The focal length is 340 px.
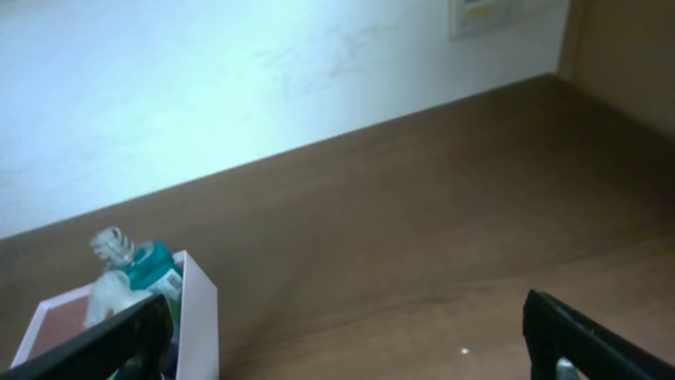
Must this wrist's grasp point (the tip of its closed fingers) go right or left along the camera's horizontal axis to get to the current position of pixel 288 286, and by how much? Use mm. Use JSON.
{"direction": "left", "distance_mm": 63}

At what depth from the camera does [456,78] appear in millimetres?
695

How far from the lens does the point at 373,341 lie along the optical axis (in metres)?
0.390

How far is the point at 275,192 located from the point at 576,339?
0.580 m

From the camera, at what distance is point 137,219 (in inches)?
26.23

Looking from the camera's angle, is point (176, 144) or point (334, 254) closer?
point (334, 254)

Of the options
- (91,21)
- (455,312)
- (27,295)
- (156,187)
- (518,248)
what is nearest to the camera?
(455,312)

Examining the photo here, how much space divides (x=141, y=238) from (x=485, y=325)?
576 millimetres

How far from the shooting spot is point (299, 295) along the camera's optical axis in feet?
1.500

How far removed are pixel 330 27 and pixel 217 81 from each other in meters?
0.219

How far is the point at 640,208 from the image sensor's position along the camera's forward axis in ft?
1.432

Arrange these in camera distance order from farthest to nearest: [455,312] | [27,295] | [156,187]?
[156,187]
[27,295]
[455,312]

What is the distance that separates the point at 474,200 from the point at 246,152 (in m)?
0.447

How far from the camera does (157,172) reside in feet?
2.281

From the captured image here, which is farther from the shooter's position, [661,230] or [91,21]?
[91,21]

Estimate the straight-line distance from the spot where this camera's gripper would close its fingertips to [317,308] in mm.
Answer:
362

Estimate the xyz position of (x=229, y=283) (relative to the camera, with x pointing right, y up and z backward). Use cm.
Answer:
(-15.3, -13.7, -49.8)

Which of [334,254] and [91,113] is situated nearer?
[334,254]

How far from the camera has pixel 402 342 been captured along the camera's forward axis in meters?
0.382

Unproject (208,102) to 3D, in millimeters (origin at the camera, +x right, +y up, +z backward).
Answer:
(-231, 158, -626)

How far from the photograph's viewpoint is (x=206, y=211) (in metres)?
0.633

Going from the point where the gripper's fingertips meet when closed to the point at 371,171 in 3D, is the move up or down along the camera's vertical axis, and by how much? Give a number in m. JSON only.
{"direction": "up", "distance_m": 0.066}

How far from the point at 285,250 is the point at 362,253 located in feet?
0.392

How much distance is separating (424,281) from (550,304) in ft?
1.195

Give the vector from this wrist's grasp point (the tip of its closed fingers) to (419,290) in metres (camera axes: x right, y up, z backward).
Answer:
(0.105, -0.091, -0.327)

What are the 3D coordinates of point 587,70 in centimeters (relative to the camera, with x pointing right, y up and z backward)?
(48.2, 22.6, -64.4)

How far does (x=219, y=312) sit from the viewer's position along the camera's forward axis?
0.464 metres
